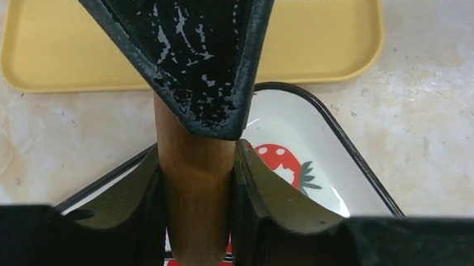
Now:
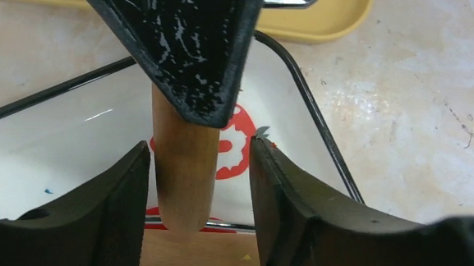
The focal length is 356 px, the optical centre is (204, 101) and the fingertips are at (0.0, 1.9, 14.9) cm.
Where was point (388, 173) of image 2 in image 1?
[427, 186]
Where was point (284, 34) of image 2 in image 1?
[310, 81]
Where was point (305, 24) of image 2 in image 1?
[327, 67]
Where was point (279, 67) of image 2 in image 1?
[310, 110]
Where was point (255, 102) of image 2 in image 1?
[295, 142]
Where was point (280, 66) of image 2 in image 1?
[311, 109]
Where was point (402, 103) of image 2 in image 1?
[430, 120]
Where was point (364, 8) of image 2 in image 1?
[379, 40]
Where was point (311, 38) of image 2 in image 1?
[335, 79]
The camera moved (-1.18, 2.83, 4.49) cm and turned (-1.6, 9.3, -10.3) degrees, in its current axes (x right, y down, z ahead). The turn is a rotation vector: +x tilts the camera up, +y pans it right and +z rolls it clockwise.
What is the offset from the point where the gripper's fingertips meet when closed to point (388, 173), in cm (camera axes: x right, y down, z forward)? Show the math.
Same point in image 1: (427, 186)
Lens distortion: small
Without the rotation = (427, 186) rotated by (1.6, -9.3, 10.3) degrees = (337, 200)
Shift in x = 337 - 388 = -51 px
Pixels from centre = 337 - 204 = 133 px
Depth = (focal length * move right - pixels from centre * move ahead) / shift = (356 * (-1.18) - 133 * 4.49) / (-51) = (-420.08 - 597.17) / (-51) = -1017.25 / (-51) = 19.9 cm
Right of the camera = (x - centre x) * depth / focal length = (388 - 204) * 19.9 / 356 = 10.3 cm
Down from the camera = (y - centre y) * depth / focal length = (173 - 101) * 19.9 / 356 = 4.0 cm
Offset = (right, down, depth) - fingertips = (10.3, 4.0, 19.9) - (0.0, 1.9, 14.9) = (10.3, 2.1, 5.0) cm
Would closing now pinch that exact spot? no
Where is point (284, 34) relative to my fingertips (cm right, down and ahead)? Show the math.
Same point in image 1: (310, 81)
Lens distortion: small
Without the rotation = (310, 81) rotated by (1.6, -9.3, 10.3) degrees = (253, 85)
Shift in y = 85 - 34 = 51 px
Pixels from centre = 85 - 101 = -16 px
Depth = (focal length * move down - pixels from centre * move ahead) / shift = (356 * 2.83 - (-16) * 4.49) / 51 = (1007.48 - (-71.84)) / 51 = 1079.32 / 51 = 21.2 cm
Right of the camera = (x - centre x) * depth / focal length = (284 - 204) * 21.2 / 356 = 4.8 cm
Down from the camera = (y - centre y) * depth / focal length = (34 - 101) * 21.2 / 356 = -4.0 cm
Offset = (right, down, depth) - fingertips = (4.8, -4.0, 21.2) - (0.0, 1.9, 14.9) = (4.8, -5.9, 6.3) cm
Would closing now pinch that exact spot? no
